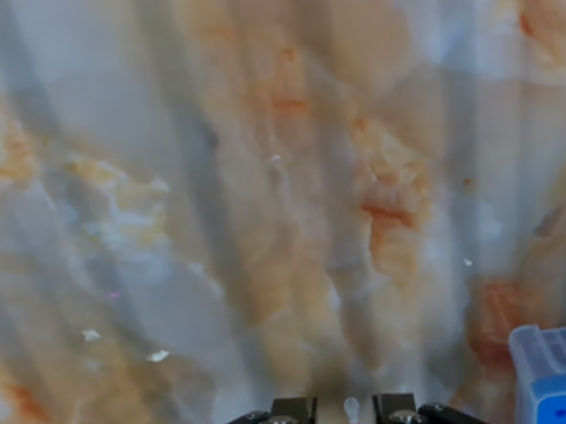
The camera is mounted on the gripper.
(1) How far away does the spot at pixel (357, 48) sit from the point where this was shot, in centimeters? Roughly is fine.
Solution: 20 centimeters
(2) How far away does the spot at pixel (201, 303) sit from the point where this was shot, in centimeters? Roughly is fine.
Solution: 25 centimeters
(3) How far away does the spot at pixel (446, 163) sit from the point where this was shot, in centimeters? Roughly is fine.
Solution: 22 centimeters
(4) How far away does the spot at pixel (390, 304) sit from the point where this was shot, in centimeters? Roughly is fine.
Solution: 25 centimeters
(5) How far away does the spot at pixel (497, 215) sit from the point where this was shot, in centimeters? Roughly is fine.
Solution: 23 centimeters
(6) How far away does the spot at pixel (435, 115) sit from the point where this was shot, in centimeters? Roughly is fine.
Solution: 21 centimeters
